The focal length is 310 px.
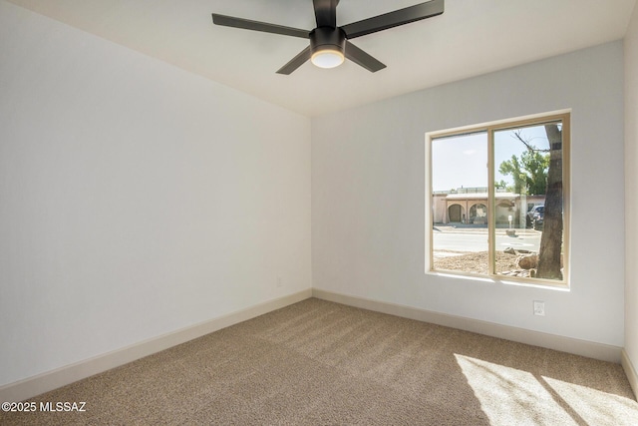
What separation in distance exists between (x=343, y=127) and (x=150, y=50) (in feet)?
7.89

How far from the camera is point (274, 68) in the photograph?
9.84ft

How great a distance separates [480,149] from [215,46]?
2.82m

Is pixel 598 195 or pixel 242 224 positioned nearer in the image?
pixel 598 195

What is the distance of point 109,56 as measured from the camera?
254 centimetres

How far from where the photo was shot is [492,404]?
204 centimetres

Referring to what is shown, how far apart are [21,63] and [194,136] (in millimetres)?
1320

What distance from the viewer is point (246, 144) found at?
12.1ft

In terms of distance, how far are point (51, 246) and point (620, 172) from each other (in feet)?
14.6

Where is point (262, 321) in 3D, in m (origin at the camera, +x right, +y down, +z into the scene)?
(-0.65, 1.26, 3.58)

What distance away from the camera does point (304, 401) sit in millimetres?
2080

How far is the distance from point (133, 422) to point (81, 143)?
6.66 ft

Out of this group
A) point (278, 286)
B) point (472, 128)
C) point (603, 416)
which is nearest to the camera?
point (603, 416)

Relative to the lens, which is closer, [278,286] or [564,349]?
[564,349]

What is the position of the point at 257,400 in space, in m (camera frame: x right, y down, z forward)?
(-0.42, 1.27, 2.10)

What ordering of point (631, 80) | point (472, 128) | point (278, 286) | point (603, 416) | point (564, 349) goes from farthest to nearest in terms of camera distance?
point (278, 286) → point (472, 128) → point (564, 349) → point (631, 80) → point (603, 416)

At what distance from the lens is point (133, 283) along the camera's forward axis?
2.69 metres

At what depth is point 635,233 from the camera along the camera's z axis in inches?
85.4

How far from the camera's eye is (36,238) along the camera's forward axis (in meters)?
2.20

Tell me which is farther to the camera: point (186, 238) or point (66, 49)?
point (186, 238)

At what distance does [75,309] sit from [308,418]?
193 cm

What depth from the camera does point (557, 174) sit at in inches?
114

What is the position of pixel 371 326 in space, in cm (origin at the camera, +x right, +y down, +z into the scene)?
(58, 125, 339)
